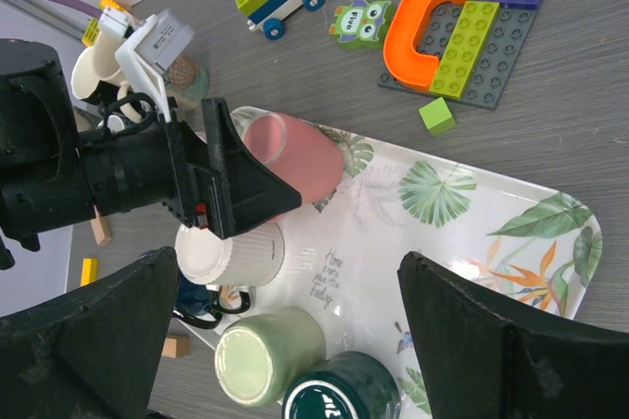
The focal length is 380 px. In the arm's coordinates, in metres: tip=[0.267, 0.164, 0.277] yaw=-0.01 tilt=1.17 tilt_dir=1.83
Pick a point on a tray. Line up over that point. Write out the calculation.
Tray: at (504, 229)
Where the gripper would land: (435, 282)
Error right in the picture: about 0.064 m
Error up in the picture: about 0.046 m
Picture right, in the arm's axes = (cos(yaw), sin(yaw)) = (cos(-0.01), sin(-0.01)) = (1.000, -0.010)
Picture up, in the arm's axes = (-sin(yaw), cos(yaw)) = (0.010, 1.000)
Move = error right * picture right + error up * picture up = 0.064 * (1.000, -0.010) + 0.046 * (0.010, 1.000) = (0.064, 0.045) m
Target = tip + move = (0.267, 0.164) + (0.064, 0.045) = (0.331, 0.209) m
Distance to move = sqrt(0.064^2 + 0.045^2) = 0.078 m
Lined up already (within 0.02 m)? 0.078 >= 0.02, so no
